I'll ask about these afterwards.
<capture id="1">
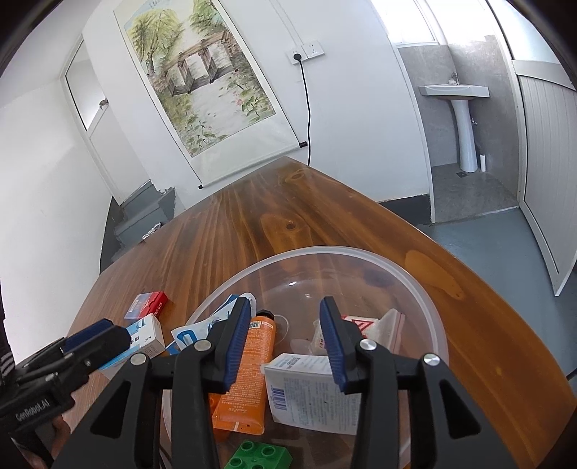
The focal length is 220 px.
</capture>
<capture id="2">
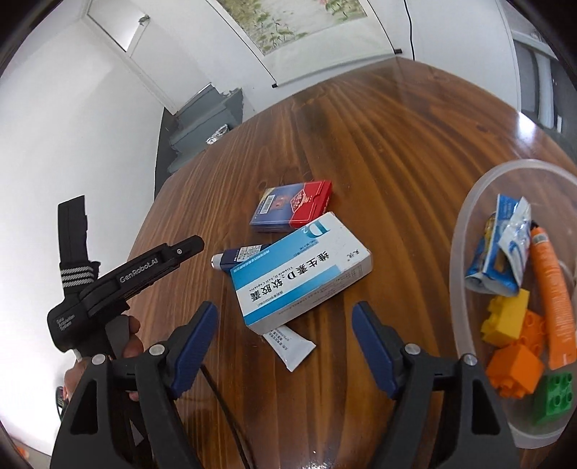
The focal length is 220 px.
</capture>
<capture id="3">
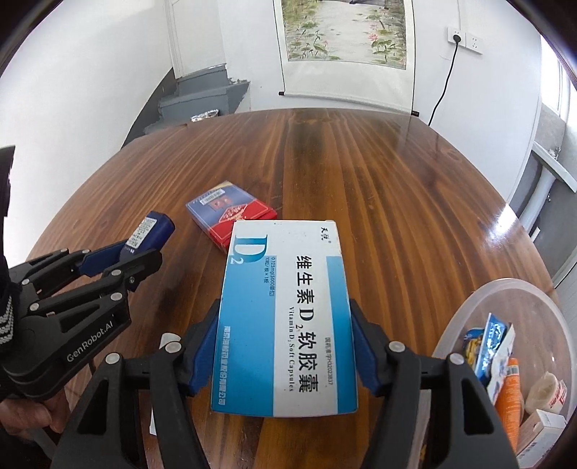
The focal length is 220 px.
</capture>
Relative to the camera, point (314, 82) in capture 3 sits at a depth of 946 millimeters.
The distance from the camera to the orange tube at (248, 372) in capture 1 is 135 millimeters.
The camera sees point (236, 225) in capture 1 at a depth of 432 millimeters.
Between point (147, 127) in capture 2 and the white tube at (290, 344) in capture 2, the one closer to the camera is the white tube at (290, 344) in capture 2.
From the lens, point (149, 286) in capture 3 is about 179 millimeters away.
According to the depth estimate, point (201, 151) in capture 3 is 378 millimeters from the camera.
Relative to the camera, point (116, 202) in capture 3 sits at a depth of 298 millimeters.
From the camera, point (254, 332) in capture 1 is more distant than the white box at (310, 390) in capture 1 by 67 millimeters.
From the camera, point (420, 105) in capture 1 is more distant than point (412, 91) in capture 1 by 575 millimeters.
